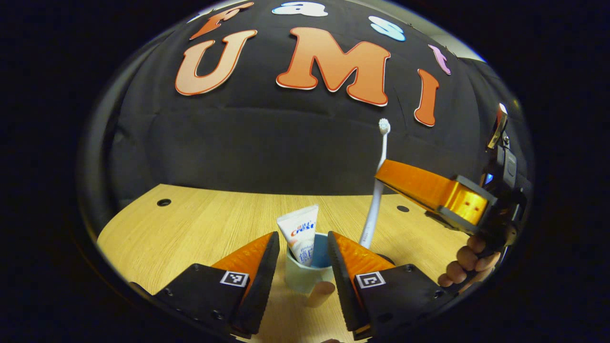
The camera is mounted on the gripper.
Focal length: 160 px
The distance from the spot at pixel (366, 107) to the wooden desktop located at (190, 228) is 0.676m.
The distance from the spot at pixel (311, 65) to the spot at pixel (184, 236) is 0.654m.
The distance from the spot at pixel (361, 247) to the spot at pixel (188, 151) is 0.592m.
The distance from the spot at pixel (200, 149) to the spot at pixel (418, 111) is 0.850m.
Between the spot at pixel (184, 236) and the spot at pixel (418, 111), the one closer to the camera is the spot at pixel (184, 236).
